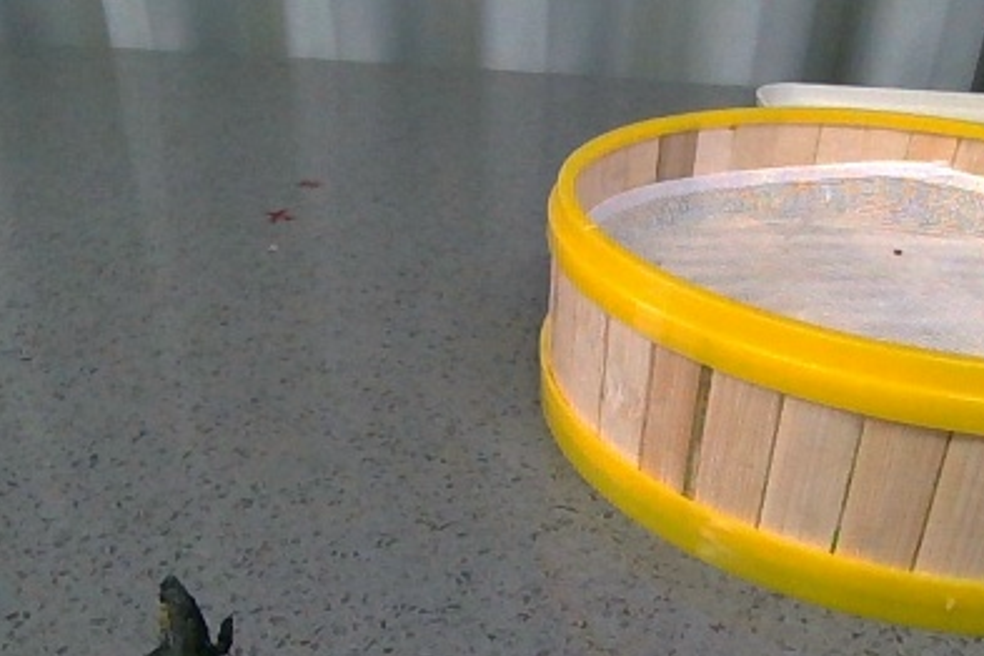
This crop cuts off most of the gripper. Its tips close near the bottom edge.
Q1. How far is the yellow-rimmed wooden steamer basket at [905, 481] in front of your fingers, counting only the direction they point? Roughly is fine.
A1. To be level with the yellow-rimmed wooden steamer basket at [905, 481], the gripper must still advance 100 mm.

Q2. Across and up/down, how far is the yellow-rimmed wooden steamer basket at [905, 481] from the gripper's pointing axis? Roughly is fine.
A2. To center the yellow-rimmed wooden steamer basket at [905, 481] on the tool axis, the gripper moves 67 mm right and 44 mm down.

